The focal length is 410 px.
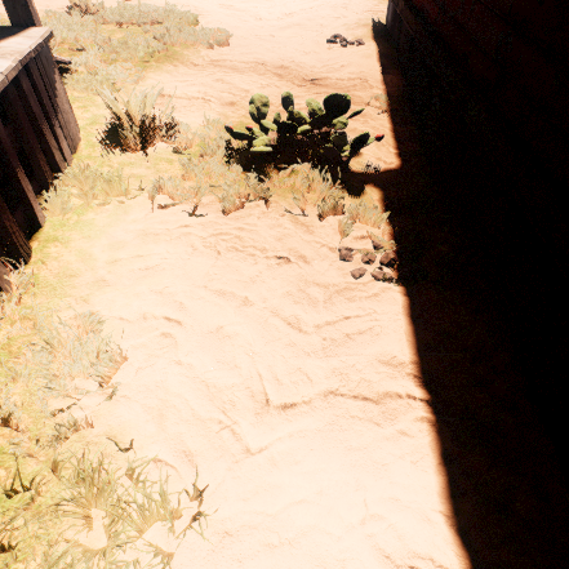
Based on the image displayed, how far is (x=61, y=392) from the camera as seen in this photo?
206 cm

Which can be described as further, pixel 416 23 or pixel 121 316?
pixel 416 23

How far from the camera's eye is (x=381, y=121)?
169 inches

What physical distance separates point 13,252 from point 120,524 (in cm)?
180

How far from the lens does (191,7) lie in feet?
24.7

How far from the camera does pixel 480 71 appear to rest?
2.45m

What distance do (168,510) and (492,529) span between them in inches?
50.8

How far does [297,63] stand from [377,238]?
3.87 metres

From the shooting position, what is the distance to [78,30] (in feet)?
19.2

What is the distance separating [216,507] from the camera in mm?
1710

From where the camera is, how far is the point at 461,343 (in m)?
2.25

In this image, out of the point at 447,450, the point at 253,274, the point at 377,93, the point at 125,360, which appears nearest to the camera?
the point at 447,450

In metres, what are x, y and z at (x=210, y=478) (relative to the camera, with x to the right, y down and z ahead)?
(-0.30, 0.81, 1.80)

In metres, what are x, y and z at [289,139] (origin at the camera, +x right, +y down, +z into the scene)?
(0.06, -1.28, 3.65)

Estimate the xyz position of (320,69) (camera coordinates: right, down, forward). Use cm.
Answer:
(50, -287, 541)

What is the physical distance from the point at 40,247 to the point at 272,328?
1633 millimetres

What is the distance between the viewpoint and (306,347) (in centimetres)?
226

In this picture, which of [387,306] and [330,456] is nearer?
[330,456]

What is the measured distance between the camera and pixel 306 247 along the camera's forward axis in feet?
9.33

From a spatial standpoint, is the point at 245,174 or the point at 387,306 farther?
the point at 245,174

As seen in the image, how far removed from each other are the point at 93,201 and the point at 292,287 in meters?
1.69

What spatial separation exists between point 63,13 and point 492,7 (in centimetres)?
686

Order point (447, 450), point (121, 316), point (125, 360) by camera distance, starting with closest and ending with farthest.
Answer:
point (447, 450) < point (125, 360) < point (121, 316)
